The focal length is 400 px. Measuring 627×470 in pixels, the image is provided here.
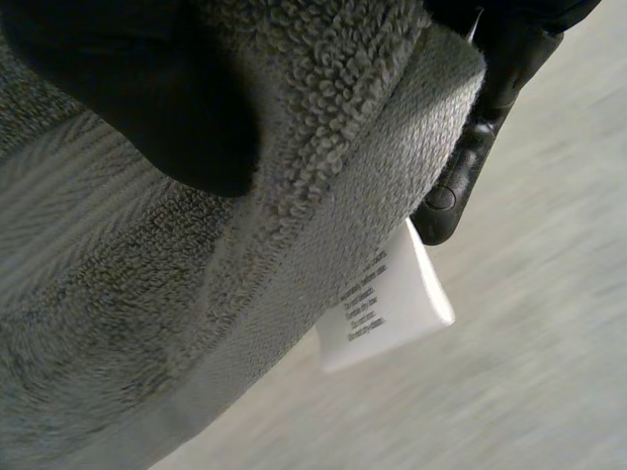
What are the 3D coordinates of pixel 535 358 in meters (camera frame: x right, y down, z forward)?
(0.309, 0.172, 0.553)

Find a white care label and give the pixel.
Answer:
[388, 299]

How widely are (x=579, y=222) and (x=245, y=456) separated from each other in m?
0.557

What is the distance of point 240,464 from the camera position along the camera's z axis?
1.786 feet

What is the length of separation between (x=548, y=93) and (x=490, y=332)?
0.329 meters

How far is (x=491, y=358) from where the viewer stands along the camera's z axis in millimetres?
554

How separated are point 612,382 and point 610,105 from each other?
14.85 inches

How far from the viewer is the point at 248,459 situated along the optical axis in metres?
0.546

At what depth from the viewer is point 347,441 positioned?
55.6 cm

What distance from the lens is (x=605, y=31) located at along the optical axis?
0.518 m

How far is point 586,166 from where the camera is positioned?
53.3 centimetres

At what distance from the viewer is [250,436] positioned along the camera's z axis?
54.5 centimetres

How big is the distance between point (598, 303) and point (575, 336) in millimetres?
53

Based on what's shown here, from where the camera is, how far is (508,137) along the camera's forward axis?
531 mm

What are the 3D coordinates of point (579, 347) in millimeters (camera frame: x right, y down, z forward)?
(368, 155, 550)
